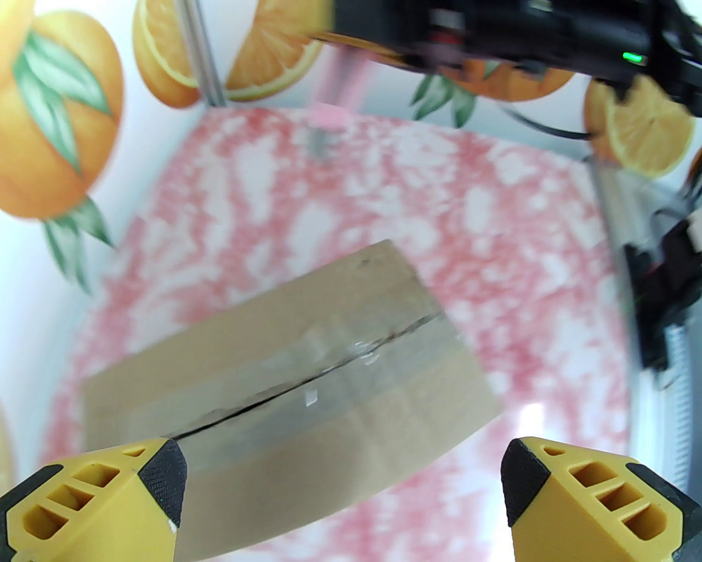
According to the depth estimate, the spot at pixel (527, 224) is 45.0 cm from the camera.
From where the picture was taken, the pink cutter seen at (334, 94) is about 19.2 cm away.
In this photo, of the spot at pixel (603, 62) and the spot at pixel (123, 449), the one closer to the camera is the spot at pixel (123, 449).
